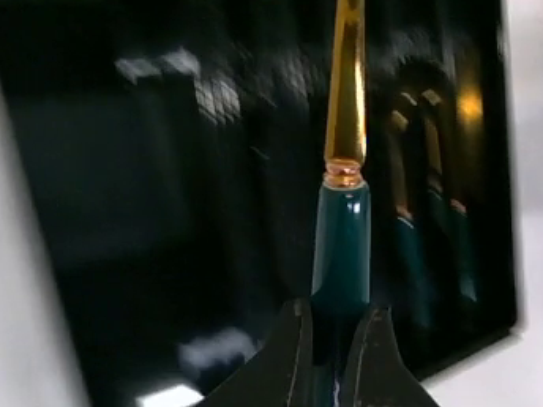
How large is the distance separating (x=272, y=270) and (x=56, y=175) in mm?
128

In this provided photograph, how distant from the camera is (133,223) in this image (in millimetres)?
331

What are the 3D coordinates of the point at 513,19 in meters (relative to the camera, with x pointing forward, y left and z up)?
(0.467, -0.187, 0.142)

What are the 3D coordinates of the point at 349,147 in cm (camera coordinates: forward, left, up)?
(12.7, -1.6, 1.1)

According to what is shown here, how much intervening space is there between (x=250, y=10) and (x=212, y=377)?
205 mm

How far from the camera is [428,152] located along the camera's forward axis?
413 mm

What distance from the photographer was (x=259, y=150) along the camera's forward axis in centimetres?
35.9

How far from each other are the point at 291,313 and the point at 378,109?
27.7 centimetres

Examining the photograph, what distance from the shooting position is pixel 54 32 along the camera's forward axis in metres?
0.306

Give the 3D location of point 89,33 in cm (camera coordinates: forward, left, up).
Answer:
(31.4, 8.5, 8.0)

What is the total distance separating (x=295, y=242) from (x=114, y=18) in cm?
15.5

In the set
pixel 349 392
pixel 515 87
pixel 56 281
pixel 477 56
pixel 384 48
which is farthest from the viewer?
pixel 515 87

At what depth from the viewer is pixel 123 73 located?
0.323 m

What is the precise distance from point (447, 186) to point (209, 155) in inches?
6.90

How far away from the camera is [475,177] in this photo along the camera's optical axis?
1.404ft

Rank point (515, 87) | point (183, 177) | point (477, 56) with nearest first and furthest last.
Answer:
point (183, 177) → point (477, 56) → point (515, 87)

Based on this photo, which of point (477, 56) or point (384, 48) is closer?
point (384, 48)

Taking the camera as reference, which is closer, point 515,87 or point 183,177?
point 183,177

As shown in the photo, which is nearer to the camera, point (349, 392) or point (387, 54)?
point (349, 392)

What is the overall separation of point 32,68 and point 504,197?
29.4 cm

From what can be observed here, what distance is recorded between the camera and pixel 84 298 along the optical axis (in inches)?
12.69

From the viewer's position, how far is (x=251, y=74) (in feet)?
1.150

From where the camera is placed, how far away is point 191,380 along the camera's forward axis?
353 millimetres
